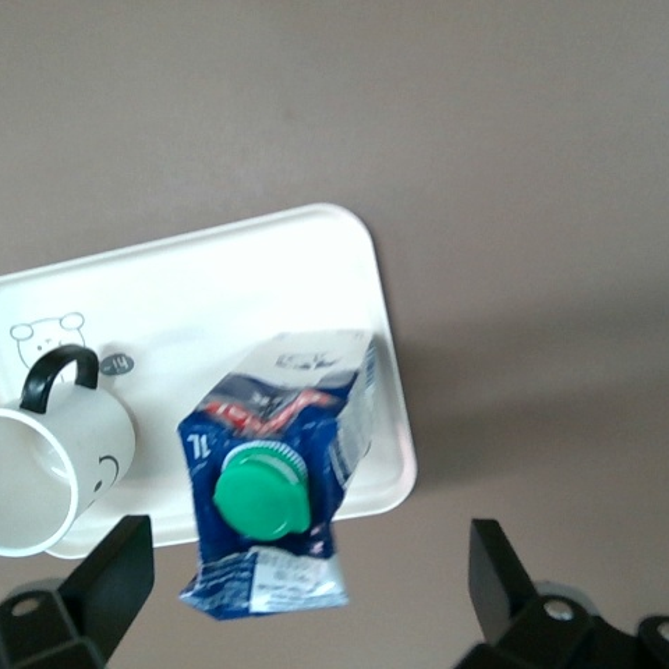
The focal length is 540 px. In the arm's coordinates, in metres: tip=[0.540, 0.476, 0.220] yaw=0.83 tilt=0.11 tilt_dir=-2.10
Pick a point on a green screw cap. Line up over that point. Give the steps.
Green screw cap: at (261, 491)
Where the gripper would land: (334, 478)
Gap right in the image ≈ -0.025 m
Gap up in the image ≈ 0.000 m
Image right, in the arm's axes = (cos(yaw), sin(yaw)) = (cos(0.83), sin(0.83)) = (0.675, 0.738)
Image up, in the arm's axes = (-sin(yaw), cos(yaw)) = (-0.738, 0.675)
Move = gap right · image right + gap up · image up = -0.025 · (0.675, 0.738) + 0.000 · (-0.738, 0.675) = (-0.017, -0.018) m
Target = tip + move = (0.540, 0.476) + (-0.017, -0.018) = (0.523, 0.458) m
Length of the move = √((-0.017)² + (-0.018)²) = 0.025 m
Lined up already (within 0.02 m)? 0.025 ≥ 0.02, so no
